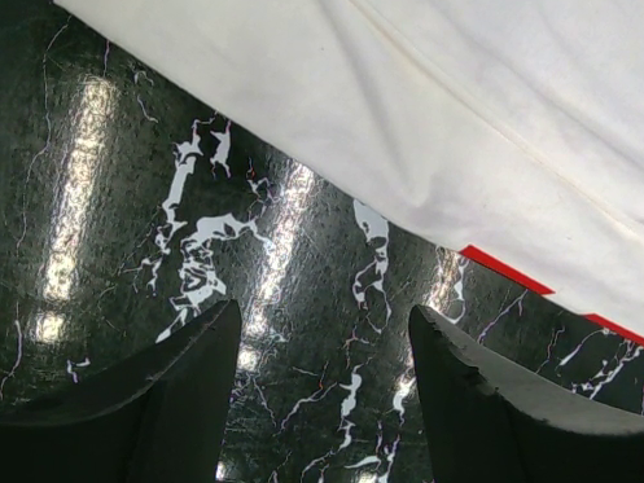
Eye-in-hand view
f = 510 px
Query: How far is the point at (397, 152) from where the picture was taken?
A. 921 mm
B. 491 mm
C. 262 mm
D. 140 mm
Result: C. 262 mm
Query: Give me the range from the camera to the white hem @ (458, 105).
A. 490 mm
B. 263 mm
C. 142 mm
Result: B. 263 mm
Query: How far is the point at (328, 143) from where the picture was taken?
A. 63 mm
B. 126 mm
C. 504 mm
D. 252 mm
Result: D. 252 mm
